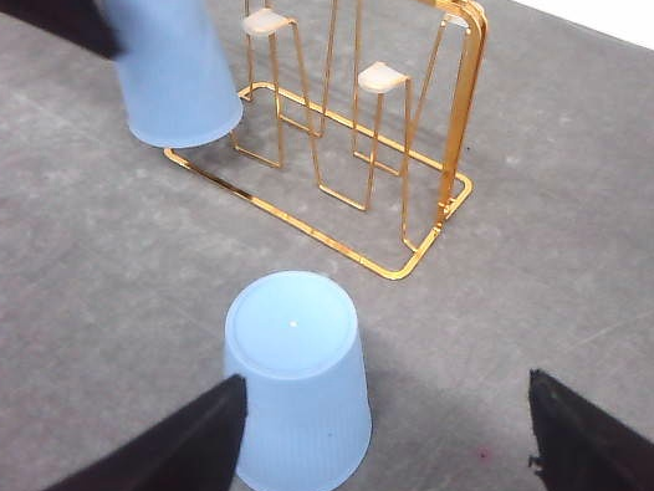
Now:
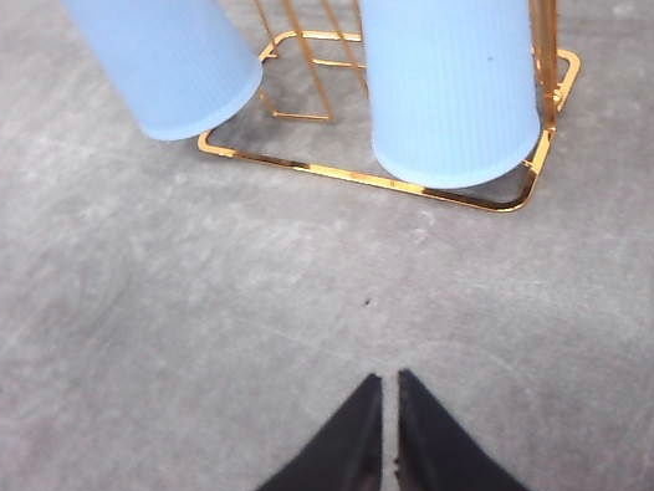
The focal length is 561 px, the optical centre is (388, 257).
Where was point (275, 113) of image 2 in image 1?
[237, 147]
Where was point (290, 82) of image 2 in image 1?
[255, 125]
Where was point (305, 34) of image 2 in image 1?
[279, 90]
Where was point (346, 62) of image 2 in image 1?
[304, 126]
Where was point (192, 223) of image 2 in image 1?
[143, 213]
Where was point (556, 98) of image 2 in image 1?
[447, 209]
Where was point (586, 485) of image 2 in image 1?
[385, 476]
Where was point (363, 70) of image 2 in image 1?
[316, 137]
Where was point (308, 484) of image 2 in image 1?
on the gripper
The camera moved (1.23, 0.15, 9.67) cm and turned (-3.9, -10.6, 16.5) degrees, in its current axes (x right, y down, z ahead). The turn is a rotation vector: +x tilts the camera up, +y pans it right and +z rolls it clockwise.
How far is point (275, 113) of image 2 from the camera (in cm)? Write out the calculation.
Match in image 1: (237, 147)
Lens distortion: small
Corrected for the turn = (237, 147) rotated by (3.9, 10.6, -16.5) degrees = (312, 144)
Shift in x = 312 − 275 = 37 px
Pixels from centre = 312 − 388 = -76 px
Depth = (focal length × move right − pixels from centre × move ahead) ÷ shift = (561 × 1.23 − (-76) × 9.67) ÷ 37 = (690.03 − (-734.92)) ÷ 37 = 1424.95 ÷ 37 = 38.5 cm
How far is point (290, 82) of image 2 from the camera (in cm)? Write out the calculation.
Match in image 1: (255, 125)
Lens distortion: small
Corrected for the turn = (255, 125) rotated by (3.9, 10.6, -16.5) degrees = (322, 118)
Shift in y = 118 − 82 = 36 px
Pixels from centre = 118 − 257 = -139 px
Depth = (focal length × move down − pixels from centre × move ahead) ÷ shift = (561 × 0.15 − (-139) × 9.67) ÷ 36 = (84.15 − (-1344.13)) ÷ 36 = 1428.28 ÷ 36 = 39.7 cm
